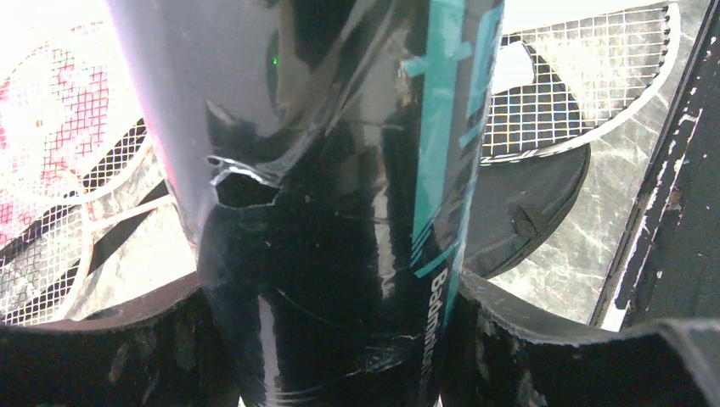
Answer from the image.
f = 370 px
Of the pair the spot at [133, 120] and the spot at [411, 383], the one farther out is the spot at [133, 120].
The camera is separated from the spot at [486, 361] by 0.074 m.
From the lens, the spot at [489, 381] is about 0.072 m away.
The spot at [133, 120] and the spot at [486, 361] sit about 0.405 m from each other.
The distance between the lens and the spot at [694, 23] is 0.262 m.
A straight line from the spot at [694, 23] to the spot at [645, 112] would be 0.074 m long.
The estimated depth of the spot at [645, 112] from the camera is 0.260 m.
The spot at [313, 113] sits 0.053 m from the camera.
